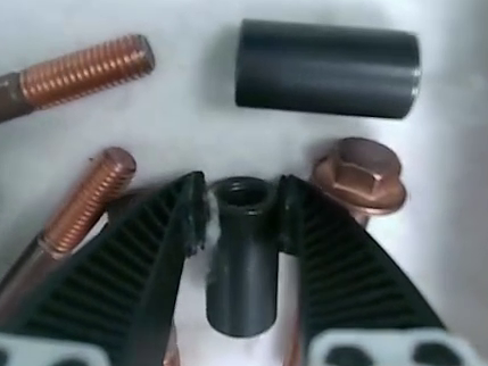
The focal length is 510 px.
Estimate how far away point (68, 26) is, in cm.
11.6
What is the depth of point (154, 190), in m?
0.133
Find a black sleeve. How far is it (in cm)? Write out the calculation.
Location: (241, 275)
Edge pixels: (240, 336), (245, 177)
Apparent size = √((245 − 240)² + (336 − 177)²) = 159 px
Physical size ≈ 4.2 cm
Distance from the camera = focal length × physical size / apparent size = 510 × 4.2 / 159 = 13.5 cm
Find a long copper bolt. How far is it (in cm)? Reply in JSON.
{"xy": [13, 97], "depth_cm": 11.4}
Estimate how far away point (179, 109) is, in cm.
12.3
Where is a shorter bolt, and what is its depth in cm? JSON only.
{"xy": [85, 196], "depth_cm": 12.7}
